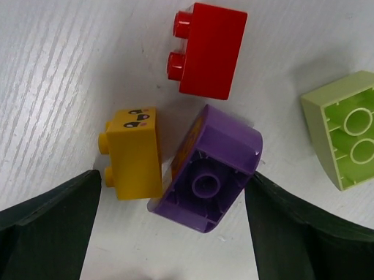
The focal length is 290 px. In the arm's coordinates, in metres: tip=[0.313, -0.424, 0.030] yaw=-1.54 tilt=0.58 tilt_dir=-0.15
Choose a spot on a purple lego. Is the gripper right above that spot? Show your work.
Purple lego: pixel (209, 172)
Spot straight below the gripper: (170, 176)
Offset right in the picture: about 0.016 m
Offset up in the picture: about 0.011 m
Picture right, in the arm's axes = (cos(yaw), sin(yaw)) = (cos(-1.54), sin(-1.54)) = (0.031, -1.000)
Picture up, in the arm's axes = (-sin(yaw), cos(yaw)) = (1.000, 0.031)
Move = offset right * picture right + offset up * picture up = 0.016 * (0.031, -1.000) + 0.011 * (1.000, 0.031) = (0.011, -0.016) m
New position = tip + move = (0.313, -0.424) + (0.011, -0.016) = (0.324, -0.440) m
Distance to move = sqrt(0.011^2 + (-0.016)^2) = 0.019 m
Lined up (within 0.02 m)? 0.019 < 0.02, so yes
